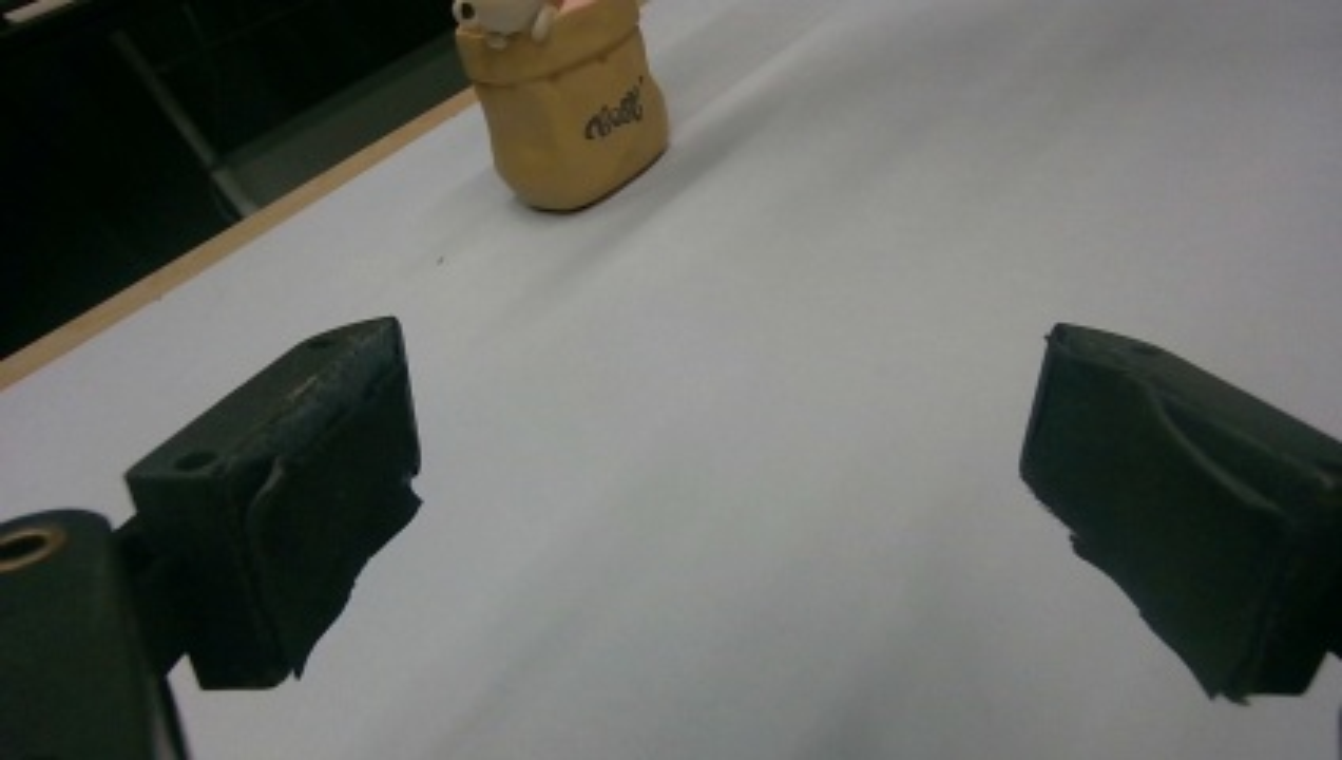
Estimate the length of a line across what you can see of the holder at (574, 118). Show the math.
True size ~ 7.2 cm
Edges: (485, 113), (648, 73)
Size in the image = sqrt((648 - 485)**2 + (113 - 73)**2) = 168 px
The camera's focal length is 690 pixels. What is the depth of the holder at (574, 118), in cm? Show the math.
Depth = focal length * true size / size in the image = 690 * 7.2 / 168 = 29.6 cm
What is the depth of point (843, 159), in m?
0.286
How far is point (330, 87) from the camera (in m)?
1.615
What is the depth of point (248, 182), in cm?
148.3
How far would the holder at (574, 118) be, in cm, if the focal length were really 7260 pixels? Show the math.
Depth = focal length * true size / size in the image = 7260 * 7.2 / 168 = 311.1 cm
